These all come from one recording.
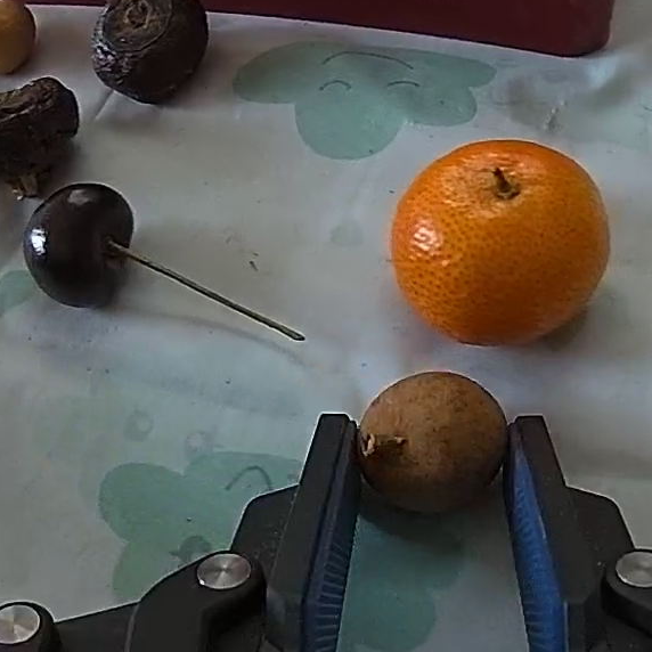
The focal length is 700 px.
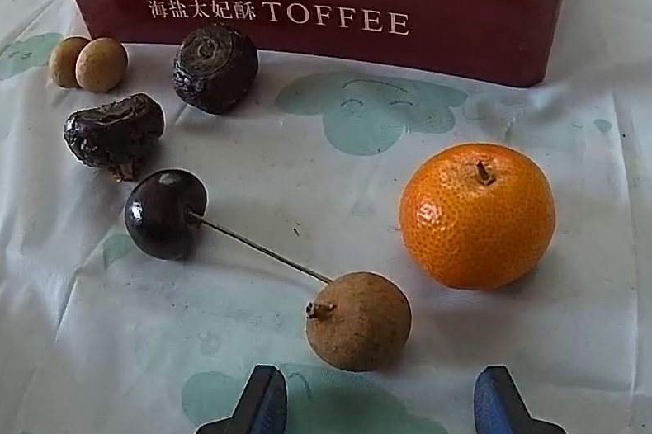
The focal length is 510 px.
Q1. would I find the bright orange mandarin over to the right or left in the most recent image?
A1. Right

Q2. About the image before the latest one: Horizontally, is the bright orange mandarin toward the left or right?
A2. Right

